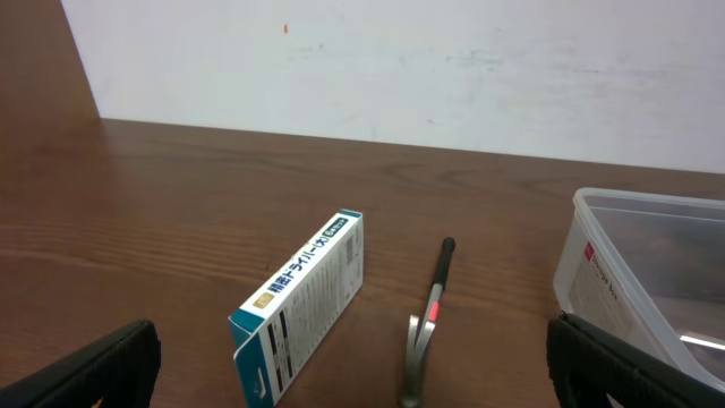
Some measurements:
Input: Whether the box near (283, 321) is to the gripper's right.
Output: No
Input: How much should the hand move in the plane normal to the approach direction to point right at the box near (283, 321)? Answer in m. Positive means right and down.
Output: -0.049, 0.092
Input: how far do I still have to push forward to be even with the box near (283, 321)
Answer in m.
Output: 0.101
